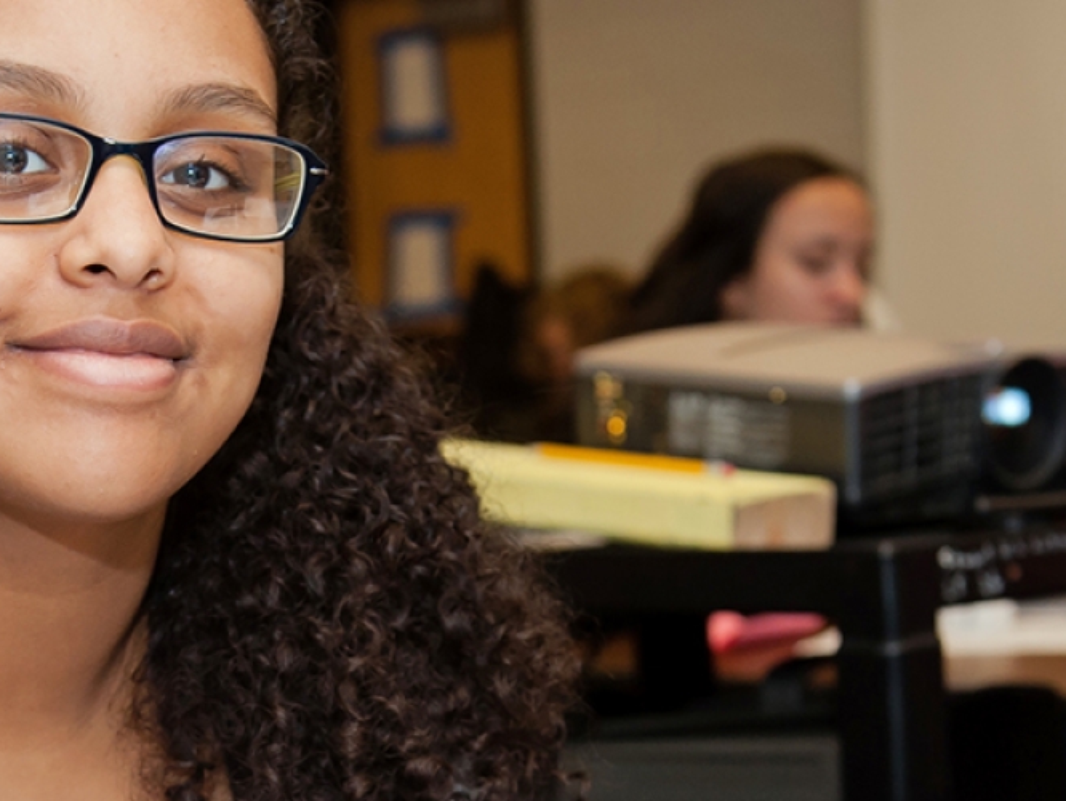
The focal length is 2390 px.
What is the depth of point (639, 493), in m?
1.39
